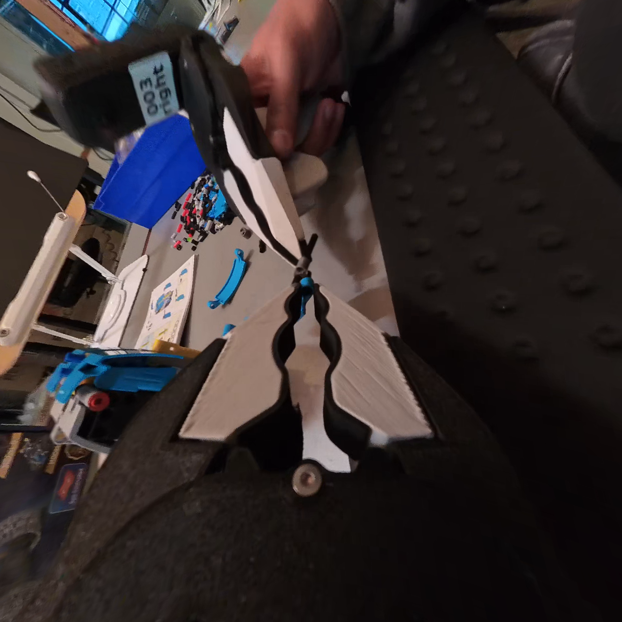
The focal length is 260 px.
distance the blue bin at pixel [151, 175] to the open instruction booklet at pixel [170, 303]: 0.27 meters
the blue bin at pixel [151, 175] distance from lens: 0.47 meters
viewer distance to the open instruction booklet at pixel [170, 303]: 0.38 meters
